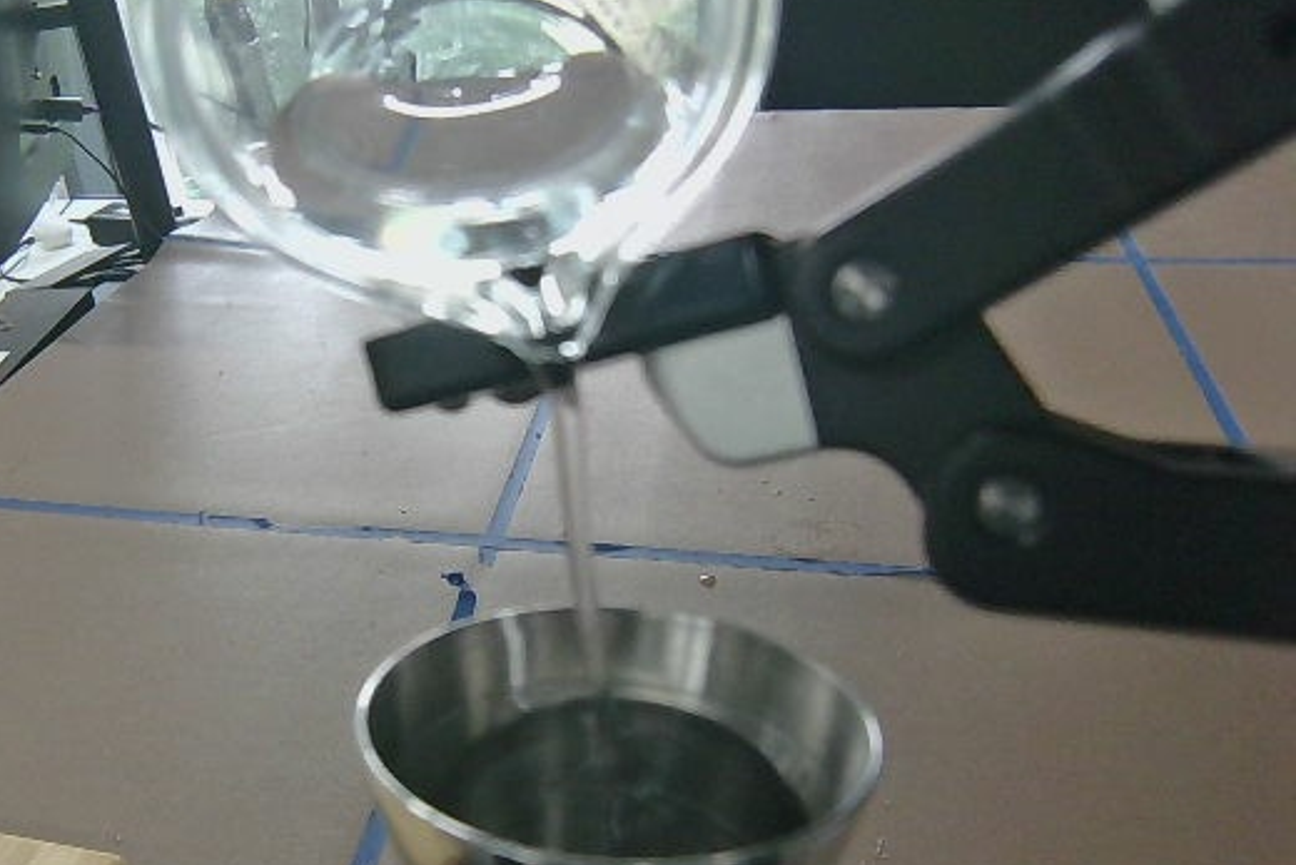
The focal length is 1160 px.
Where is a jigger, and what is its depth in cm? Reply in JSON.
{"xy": [644, 761], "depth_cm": 21.2}
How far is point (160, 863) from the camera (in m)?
0.462
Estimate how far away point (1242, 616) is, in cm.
8.5
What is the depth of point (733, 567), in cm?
59.4
